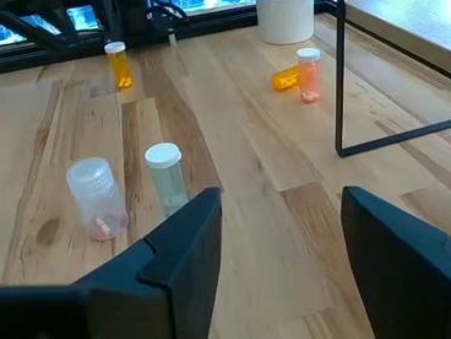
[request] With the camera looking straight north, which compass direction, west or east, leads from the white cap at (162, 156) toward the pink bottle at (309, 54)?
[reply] east
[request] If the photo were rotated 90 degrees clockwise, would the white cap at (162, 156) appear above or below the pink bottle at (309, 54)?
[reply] above
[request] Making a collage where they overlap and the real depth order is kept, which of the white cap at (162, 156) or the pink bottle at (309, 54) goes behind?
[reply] the pink bottle
